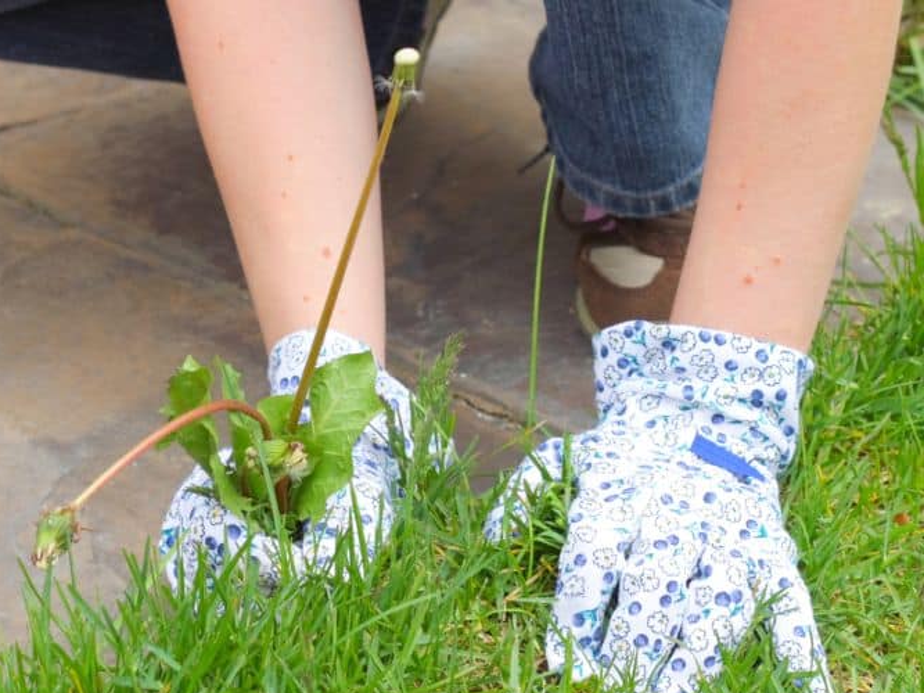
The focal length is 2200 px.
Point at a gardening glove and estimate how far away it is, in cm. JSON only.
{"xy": [676, 513], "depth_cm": 114.8}
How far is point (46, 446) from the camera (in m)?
1.408
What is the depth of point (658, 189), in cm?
149.6
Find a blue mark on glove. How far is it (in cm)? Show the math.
Location: (723, 459)
Endpoints: (693, 442), (765, 480)
Size in the image = sqrt((765 - 693)^2 + (480 - 442)^2) = 81 px
Real size: about 4.4 cm
Depth = focal length * real size / size in the image = 2200 * 4.4 / 81 = 119.5 cm
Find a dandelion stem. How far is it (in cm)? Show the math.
Location: (367, 187)
Endpoints: (290, 428), (412, 49)
Size in the image = sqrt((412 - 290)^2 + (428 - 49)^2) = 398 px
Real size: about 17.7 cm
Depth = focal length * real size / size in the image = 2200 * 17.7 / 398 = 97.8 cm
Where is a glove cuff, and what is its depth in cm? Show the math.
Location: (704, 388)
Endpoints: (596, 358), (798, 413)
Size in the image = sqrt((798 - 596)^2 + (413 - 358)^2) = 209 px
Real size: about 11.4 cm
Depth = focal length * real size / size in the image = 2200 * 11.4 / 209 = 120.0 cm
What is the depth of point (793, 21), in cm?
115.6
